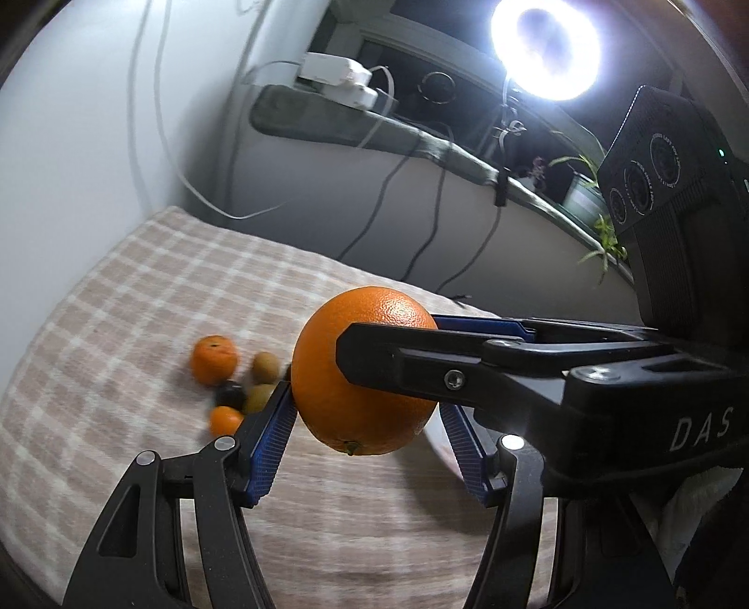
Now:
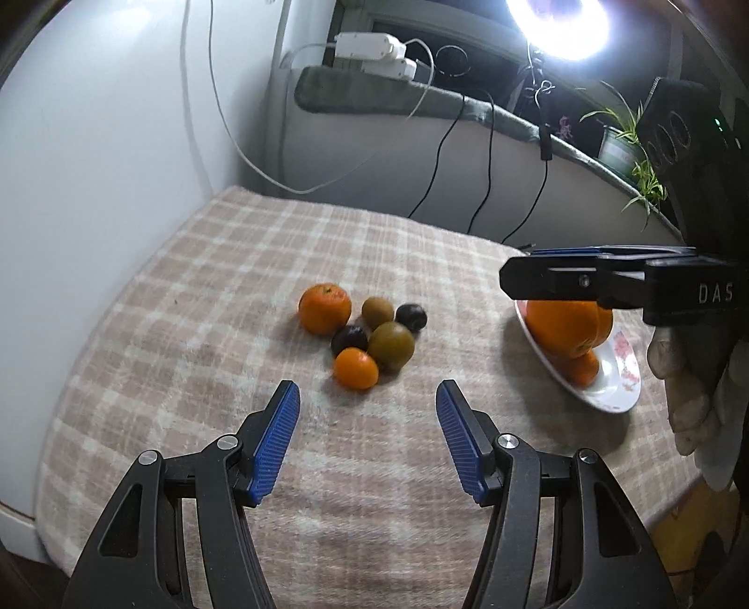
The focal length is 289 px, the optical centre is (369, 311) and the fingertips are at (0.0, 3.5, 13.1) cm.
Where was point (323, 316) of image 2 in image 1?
[207, 370]
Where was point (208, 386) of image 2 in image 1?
[108, 419]
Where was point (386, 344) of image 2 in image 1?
[255, 407]
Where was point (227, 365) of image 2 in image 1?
[125, 403]
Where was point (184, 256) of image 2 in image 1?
[110, 281]
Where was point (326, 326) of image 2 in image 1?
[211, 379]
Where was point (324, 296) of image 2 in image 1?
[210, 351]
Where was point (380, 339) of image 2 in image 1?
[253, 400]
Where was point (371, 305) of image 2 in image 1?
[258, 362]
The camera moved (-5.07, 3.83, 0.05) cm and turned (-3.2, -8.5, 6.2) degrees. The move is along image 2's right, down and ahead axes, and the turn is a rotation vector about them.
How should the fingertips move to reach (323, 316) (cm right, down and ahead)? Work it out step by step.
Same point in image 1: (207, 370)
Lens distortion: too large to triangulate
Estimated depth ≈ 19.5 cm
Right of the camera = (x − centre x) × depth ÷ focal length = (323 − 369) × 19.5 ÷ 289 = -3.1 cm
Down from the camera = (y − centre y) × depth ÷ focal length = (316 − 311) × 19.5 ÷ 289 = 0.3 cm
Offset = (right, down, depth) − fingertips = (-3.1, 0.3, 19.5) − (0.0, 3.5, 13.1) = (-3.1, -3.2, 6.4) cm
If I closed now, would that point be between the fingertips? no
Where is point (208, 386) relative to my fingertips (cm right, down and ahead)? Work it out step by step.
Same point in image 1: (108, 419)
Lens distortion: too large to triangulate
Estimated depth ≈ 15.6 cm
Right of the camera ≈ -10.0 cm
Down from the camera ≈ 4.7 cm
Offset = (right, down, depth) − fingertips = (-10.0, 4.7, 15.6) − (0.0, 3.5, 13.1) = (-10.0, 1.2, 2.5) cm
If I closed now, would that point be between the fingertips? no
